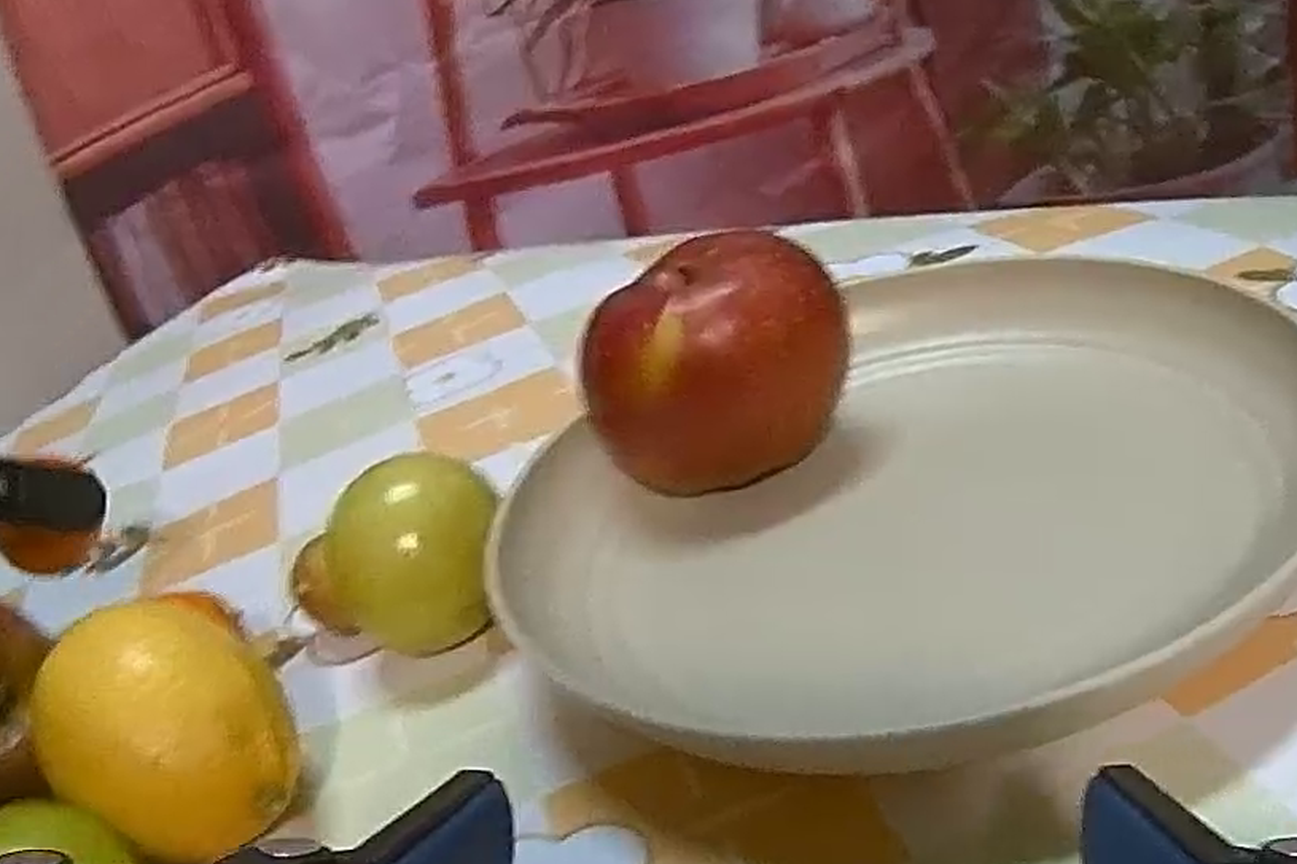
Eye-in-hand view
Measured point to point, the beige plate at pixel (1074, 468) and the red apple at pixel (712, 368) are 8.7 cm apart.
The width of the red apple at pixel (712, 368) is 6.6 cm.
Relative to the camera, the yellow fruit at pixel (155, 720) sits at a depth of 20.8 cm.
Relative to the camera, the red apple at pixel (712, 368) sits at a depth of 27.1 cm.
